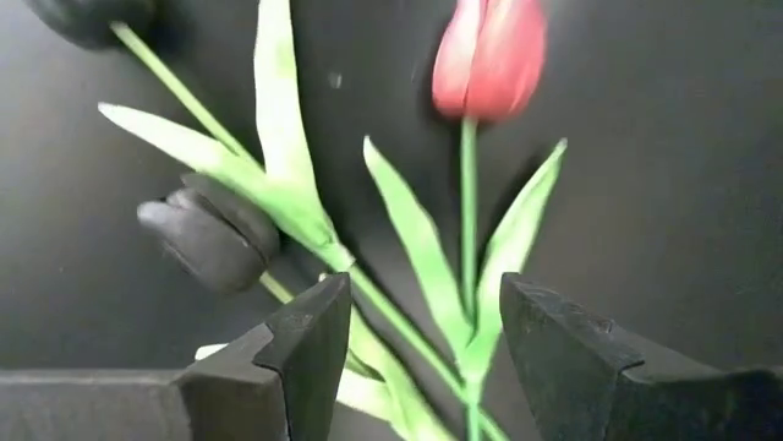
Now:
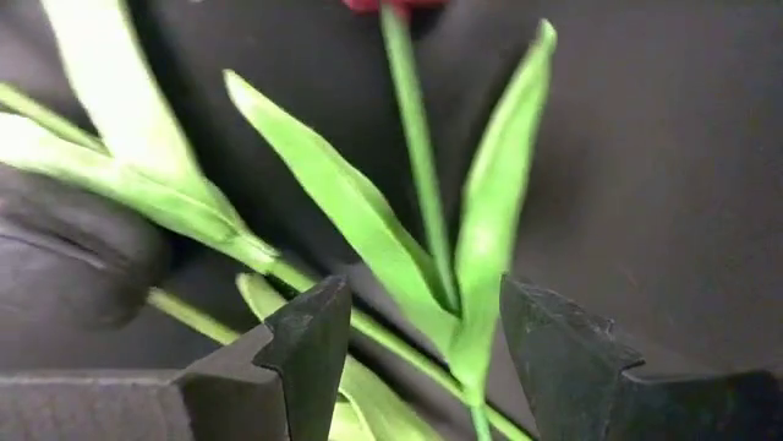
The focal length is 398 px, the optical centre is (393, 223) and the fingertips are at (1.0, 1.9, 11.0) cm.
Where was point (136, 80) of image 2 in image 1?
[297, 130]
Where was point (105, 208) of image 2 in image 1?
[251, 209]
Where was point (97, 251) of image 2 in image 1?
[246, 236]
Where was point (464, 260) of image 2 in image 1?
[485, 285]
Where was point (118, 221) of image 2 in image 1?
[258, 219]
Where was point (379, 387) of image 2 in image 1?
[404, 375]
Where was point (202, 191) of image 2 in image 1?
[317, 208]
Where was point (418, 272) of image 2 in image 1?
[454, 289]
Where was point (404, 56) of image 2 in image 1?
[471, 149]
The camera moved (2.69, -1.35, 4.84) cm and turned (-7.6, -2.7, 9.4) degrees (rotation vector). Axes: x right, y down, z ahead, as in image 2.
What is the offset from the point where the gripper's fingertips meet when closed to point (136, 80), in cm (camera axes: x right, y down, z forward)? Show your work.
Same point in image 1: (297, 130)
Lens distortion: small
Corrected for the turn = (297, 130) rotated by (7.6, 2.7, -9.4) degrees = (295, 90)
Parallax in x = 295 - 136 = 159 px
Pixels from centre = 295 - 393 = -98 px
Depth = (focal length * move right - pixels from centre * move ahead) / parallax = (398 * 2.69 - (-98) * 4.84) / 159 = (1070.62 - (-474.32)) / 159 = 1544.94 / 159 = 9.7 cm
Right of the camera = (x - centre x) * depth / focal length = (136 - 393) * 9.7 / 398 = -6.3 cm
Down from the camera = (y - centre y) * depth / focal length = (80 - 223) * 9.7 / 398 = -3.5 cm
Offset = (right, down, depth) - fingertips = (-6.3, -3.5, 9.7) - (1.0, 1.9, 11.0) = (-7.3, -5.4, -1.3) cm
Between the fingers? no
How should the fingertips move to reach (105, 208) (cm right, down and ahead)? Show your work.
Same point in image 1: (251, 209)
Lens distortion: small
Corrected for the turn = (251, 209) rotated by (7.6, 2.7, -9.4) degrees = (266, 178)
Parallax in x = 266 - 105 = 161 px
Pixels from centre = 266 - 393 = -127 px
Depth = (focal length * move right - pixels from centre * move ahead) / parallax = (398 * 2.69 - (-127) * 4.84) / 161 = (1070.62 - (-614.68)) / 161 = 1685.3 / 161 = 10.5 cm
Right of the camera = (x - centre x) * depth / focal length = (105 - 393) * 10.5 / 398 = -7.6 cm
Down from the camera = (y - centre y) * depth / focal length = (208 - 223) * 10.5 / 398 = -0.4 cm
Offset = (right, down, depth) - fingertips = (-7.6, -0.4, 10.5) - (1.0, 1.9, 11.0) = (-8.6, -2.3, -0.5) cm
Between the fingers? no
